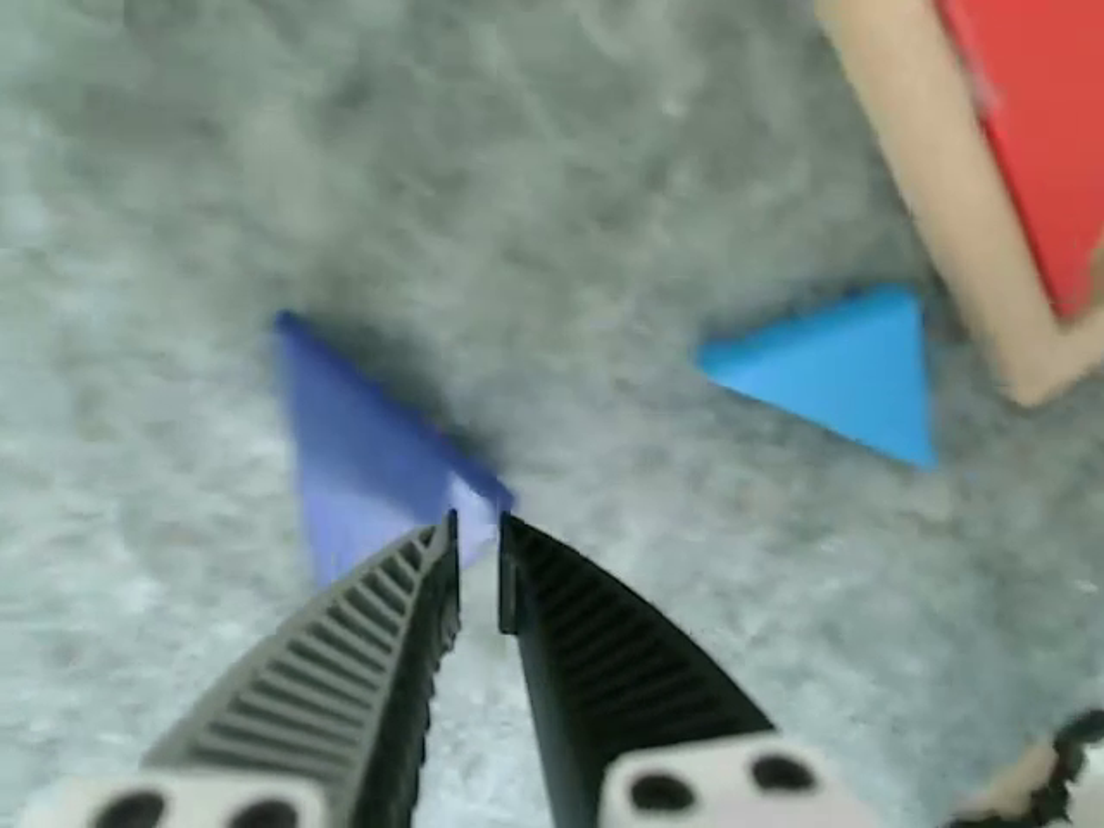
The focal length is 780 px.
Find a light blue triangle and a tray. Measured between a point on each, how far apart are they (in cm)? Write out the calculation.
Light blue triangle: at (837, 370), depth ~ 13.4 cm
Tray: at (932, 173), depth ~ 12.0 cm
Difference in the image plane ~ 3.0 cm
Depth difference = 13.4 - 12.0 = 1.4 cm
Straight-line distance = sqrt(difference in the image plane**2 + depth difference**2) = sqrt(3.0**2 + 1.4**2) = 3.3 cm
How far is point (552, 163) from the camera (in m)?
0.123
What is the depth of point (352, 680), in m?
0.088
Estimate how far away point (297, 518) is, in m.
0.152
